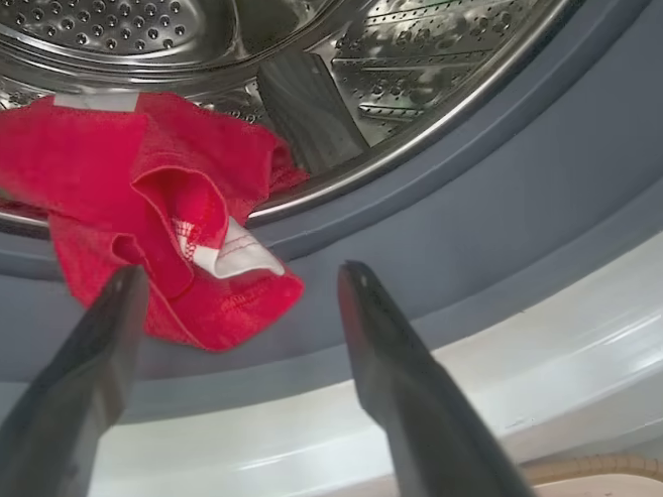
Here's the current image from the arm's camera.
Estimate the distance from the camera to the point at column 481, row 228.
19.8cm.

Estimate depth: the point at column 494, row 267.
19.2cm.

does the point at column 639, row 228 sit further than 29cm away from the lens
No.

What's the length of the vector from the point at column 263, row 286 to the point at column 494, row 267?
8.5cm.

Looking at this photo, what's the depth of the point at column 263, row 286?
17.7cm.

So how far away from us is the point at column 415, row 242 in this picture?
20.2cm.

The point at column 566, row 80 — depth?
19.3cm.

